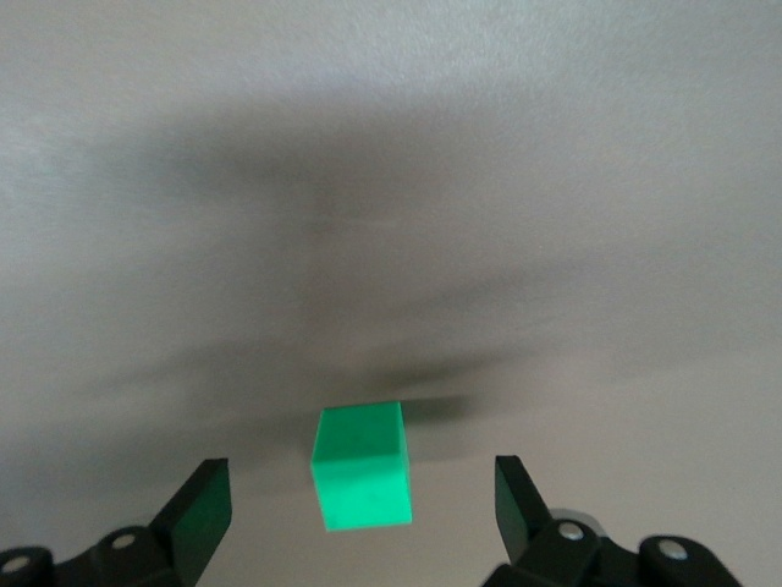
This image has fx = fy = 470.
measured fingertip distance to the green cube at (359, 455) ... 14 mm
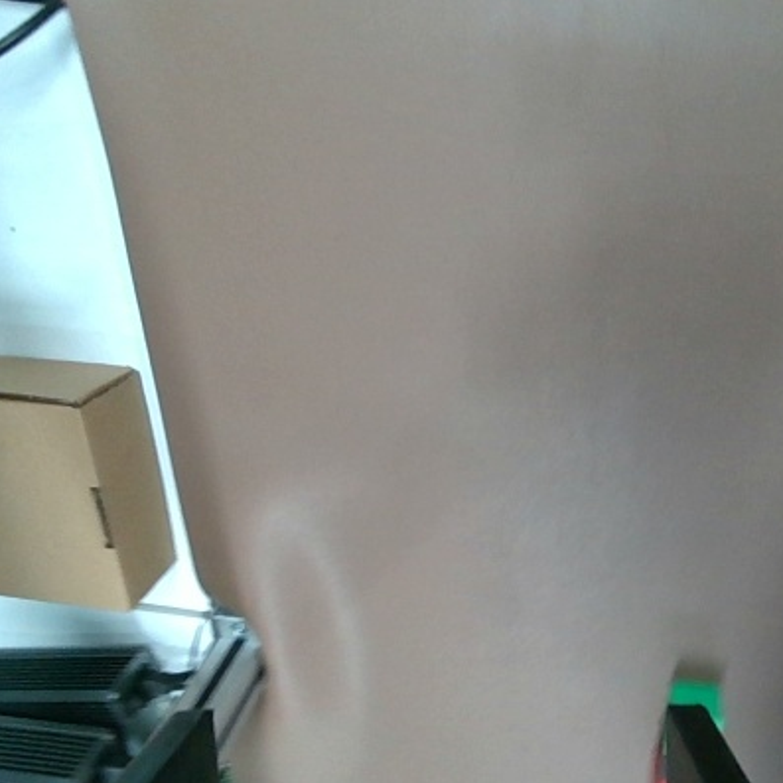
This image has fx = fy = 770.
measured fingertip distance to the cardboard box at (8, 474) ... 431 mm
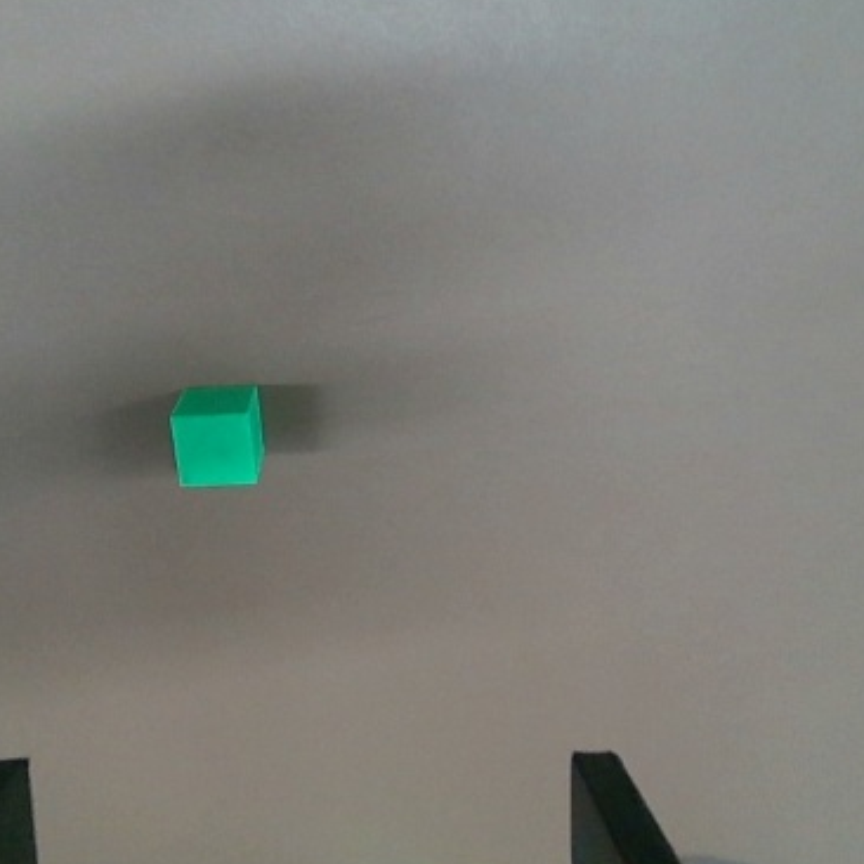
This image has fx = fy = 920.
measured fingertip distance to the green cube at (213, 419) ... 249 mm
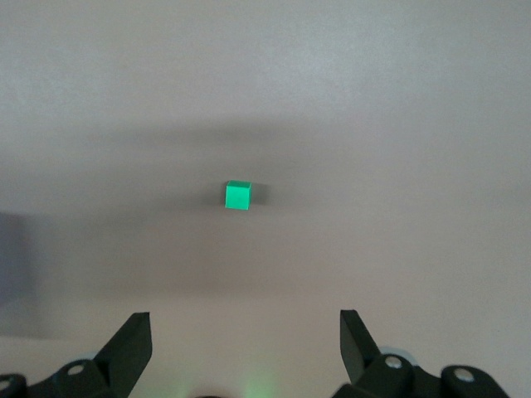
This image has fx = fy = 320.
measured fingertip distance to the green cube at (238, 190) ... 328 mm
